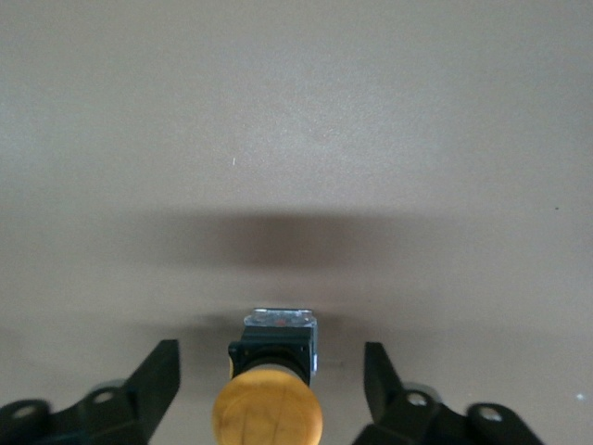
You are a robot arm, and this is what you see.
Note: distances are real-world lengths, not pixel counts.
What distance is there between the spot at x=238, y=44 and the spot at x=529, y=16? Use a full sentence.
Taking depth into account, the spot at x=238, y=44 and the spot at x=529, y=16 are 0.147 m apart.

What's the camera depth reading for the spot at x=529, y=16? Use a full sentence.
The range from the camera to the spot at x=529, y=16 is 0.178 m.

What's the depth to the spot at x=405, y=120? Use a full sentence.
Seen from the camera, the spot at x=405, y=120 lies at a depth of 0.184 m.

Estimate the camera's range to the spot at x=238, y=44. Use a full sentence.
In this image, the depth of the spot at x=238, y=44 is roughly 0.183 m.

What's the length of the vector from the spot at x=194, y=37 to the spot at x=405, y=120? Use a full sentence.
The real-world distance between the spot at x=194, y=37 and the spot at x=405, y=120 is approximately 0.117 m.

